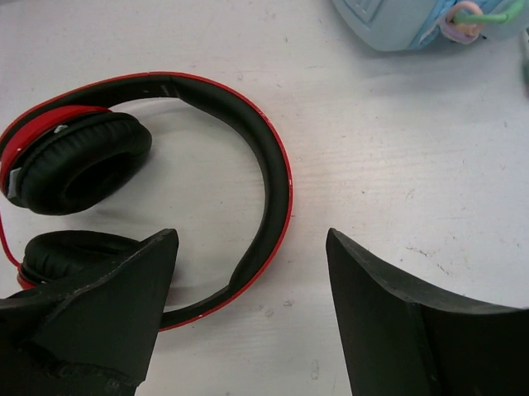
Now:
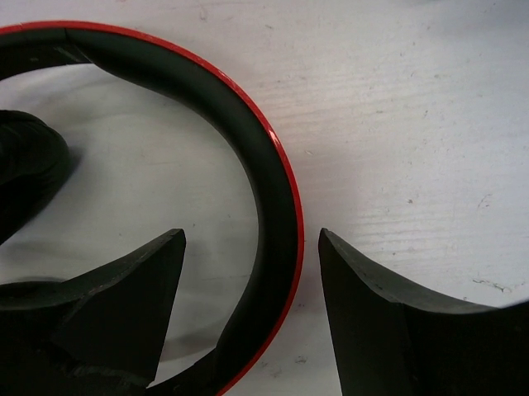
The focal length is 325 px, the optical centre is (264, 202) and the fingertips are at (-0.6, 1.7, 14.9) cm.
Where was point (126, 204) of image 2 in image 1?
[178, 187]
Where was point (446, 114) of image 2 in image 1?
[383, 139]
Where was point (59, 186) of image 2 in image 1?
[136, 172]
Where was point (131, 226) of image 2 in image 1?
[179, 202]
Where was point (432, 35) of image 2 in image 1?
[374, 95]
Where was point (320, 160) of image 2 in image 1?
[305, 163]
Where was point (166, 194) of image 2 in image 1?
[205, 181]
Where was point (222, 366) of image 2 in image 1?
[235, 282]
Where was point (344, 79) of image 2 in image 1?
[322, 116]
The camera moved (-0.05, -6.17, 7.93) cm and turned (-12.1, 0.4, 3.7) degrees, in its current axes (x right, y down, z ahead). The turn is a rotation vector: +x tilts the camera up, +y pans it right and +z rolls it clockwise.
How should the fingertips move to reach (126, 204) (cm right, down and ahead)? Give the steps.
In image 1: (178, 187)
Lens distortion: small
With the camera's turn undone = (178, 187) rotated by (12.1, -0.4, -3.7) degrees = (170, 122)
Parallax in y = 122 - 204 = -82 px
Pixels from centre = 122 - 202 = -80 px
Depth = (focal length * move down - pixels from centre * move ahead) / parallax = (325 * (-6.17) - (-80) * 7.93) / (-82) = (-2005.25 - (-634.4)) / (-82) = -1370.85 / (-82) = 16.7 cm
Right of the camera = (x - centre x) * depth / focal length = (126 - 264) * 16.7 / 325 = -7.1 cm
Down from the camera = (y - centre y) * depth / focal length = (204 - 202) * 16.7 / 325 = 0.1 cm
From the fingertips = (right, down, depth) - fingertips = (-7.1, 0.1, 16.7) - (-0.6, 1.7, 14.9) = (-6.5, -1.6, 1.8) cm
Is that point where the fingertips would close? no
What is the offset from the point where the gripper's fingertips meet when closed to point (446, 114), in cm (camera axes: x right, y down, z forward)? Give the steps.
In image 1: (383, 139)
Lens distortion: small
With the camera's turn undone = (383, 139) rotated by (12.1, -0.4, -3.7) degrees = (382, 56)
Parallax in x = 382 - 446 = -64 px
Pixels from centre = 382 - 264 = 118 px
Depth = (focal length * move right - pixels from centre * move ahead) / parallax = (325 * (-0.05) - 118 * 7.93) / (-64) = (-16.25 - 935.74) / (-64) = -951.99 / (-64) = 14.9 cm
Right of the camera ~ 8.5 cm
Down from the camera ~ -4.1 cm
From the fingertips = (right, down, depth) - fingertips = (8.5, -4.1, 14.9) - (-0.6, 1.7, 14.9) = (9.1, -5.8, 0.0) cm
Is that point where the fingertips would close? no
